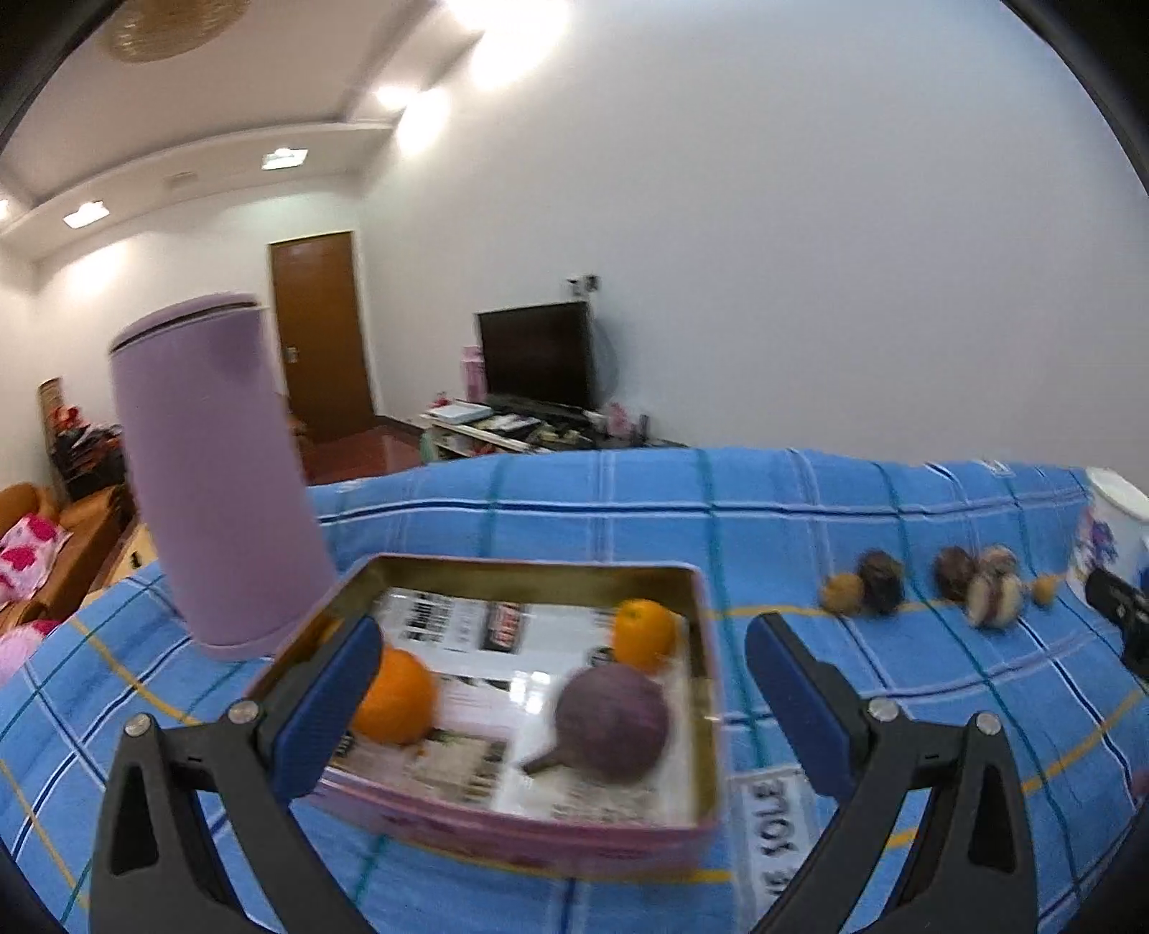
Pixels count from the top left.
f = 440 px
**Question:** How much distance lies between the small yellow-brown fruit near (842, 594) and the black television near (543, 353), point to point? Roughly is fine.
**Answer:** 174 centimeters

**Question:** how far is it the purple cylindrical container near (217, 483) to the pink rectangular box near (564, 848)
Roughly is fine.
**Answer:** 25 centimeters

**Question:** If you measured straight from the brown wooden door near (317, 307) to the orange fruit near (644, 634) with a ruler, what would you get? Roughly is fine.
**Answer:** 443 centimeters

